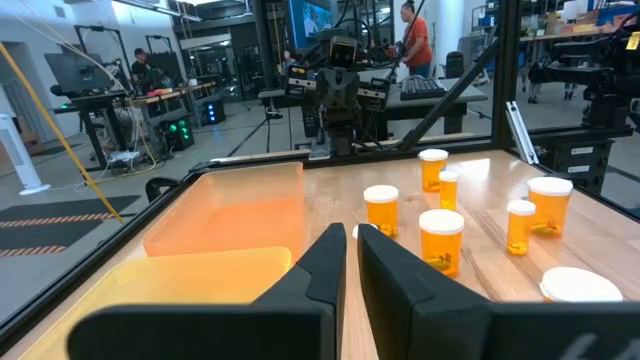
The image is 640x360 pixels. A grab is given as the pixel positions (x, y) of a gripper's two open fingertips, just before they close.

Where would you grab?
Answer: [[409, 241], [473, 246]]

